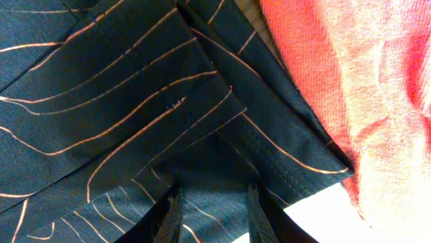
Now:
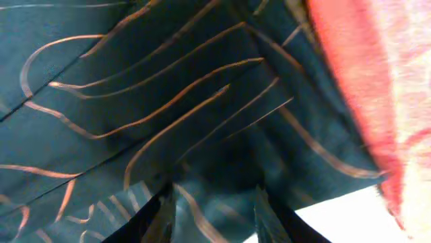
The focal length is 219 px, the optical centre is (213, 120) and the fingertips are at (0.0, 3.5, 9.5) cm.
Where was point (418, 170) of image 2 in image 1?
[371, 161]
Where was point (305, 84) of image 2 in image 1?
[264, 88]
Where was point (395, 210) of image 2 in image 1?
[355, 201]
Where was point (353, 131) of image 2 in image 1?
[315, 130]
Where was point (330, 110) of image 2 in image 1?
[291, 111]
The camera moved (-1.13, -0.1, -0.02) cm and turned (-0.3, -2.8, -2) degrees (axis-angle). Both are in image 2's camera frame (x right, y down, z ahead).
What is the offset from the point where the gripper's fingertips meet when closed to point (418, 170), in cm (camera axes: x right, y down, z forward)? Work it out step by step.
Match in image 1: (371, 161)
Lens distortion: small
With the camera's turn undone = (371, 161) rotated by (0.3, 2.8, 2) degrees = (386, 167)
Parallax in x = 386 − 418 = -32 px
Pixels from centre = 386 − 213 = 173 px
Depth = (focal length × move right − pixels from centre × move ahead) ÷ parallax = (219 × (-1.13) − 173 × (-0.02)) ÷ (-32) = (-247.47 − (-3.46)) ÷ (-32) = -244.01 ÷ (-32) = 7.6 cm
Right of the camera = (x − centre x) × depth ÷ focal length = (418 − 213) × 7.6 ÷ 219 = 7.1 cm
Down from the camera = (y − centre y) × depth ÷ focal length = (170 − 120) × 7.6 ÷ 219 = 1.7 cm
From the fingertips = (right, down, depth) − fingertips = (7.1, 1.7, 7.6) − (0.0, 3.5, 9.5) = (7.1, -1.8, -1.9) cm
Between the fingers? no
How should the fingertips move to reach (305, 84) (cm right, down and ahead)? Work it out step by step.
Match in image 1: (264, 88)
Lens distortion: small
With the camera's turn undone = (264, 88) rotated by (0.3, 2.8, 2) degrees = (277, 88)
Parallax in x = 277 − 305 = -28 px
Pixels from centre = 277 − 213 = 64 px
Depth = (focal length × move right − pixels from centre × move ahead) ÷ parallax = (219 × (-1.13) − 64 × (-0.02)) ÷ (-28) = (-247.47 − (-1.28)) ÷ (-28) = -246.19 ÷ (-28) = 8.8 cm
Right of the camera = (x − centre x) × depth ÷ focal length = (305 − 213) × 8.8 ÷ 219 = 3.7 cm
Down from the camera = (y − centre y) × depth ÷ focal length = (84 − 120) × 8.8 ÷ 219 = -1.4 cm
From the fingertips = (right, down, depth) − fingertips = (3.7, -1.4, 8.8) − (0.0, 3.5, 9.5) = (3.7, -4.9, -0.7) cm
Between the fingers? no
